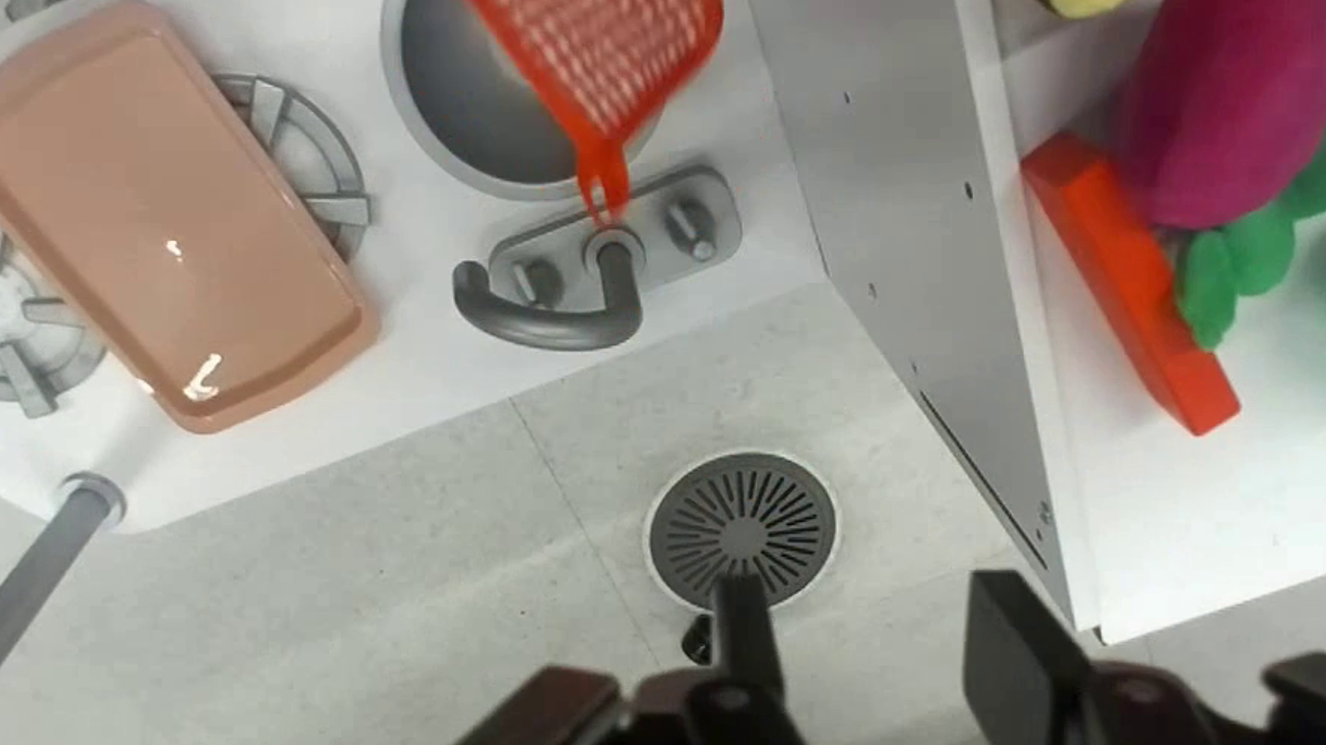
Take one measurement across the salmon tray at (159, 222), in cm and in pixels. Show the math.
Physical span ~ 14.9 cm
Opposite edges: (63, 295), (263, 148)
Span in the image = sqrt((263 - 63)**2 + (295 - 148)**2) = 248 px
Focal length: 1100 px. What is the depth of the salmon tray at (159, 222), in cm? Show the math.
Distance from the camera = focal length * physical span / span in the image = 1100 * 14.9 / 248 = 66.1 cm
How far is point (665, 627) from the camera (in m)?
1.392
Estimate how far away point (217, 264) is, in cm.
65.0
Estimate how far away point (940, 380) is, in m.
0.448
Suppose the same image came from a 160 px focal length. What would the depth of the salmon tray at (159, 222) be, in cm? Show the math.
Distance from the camera = focal length * physical span / span in the image = 160 * 14.9 / 248 = 9.6 cm
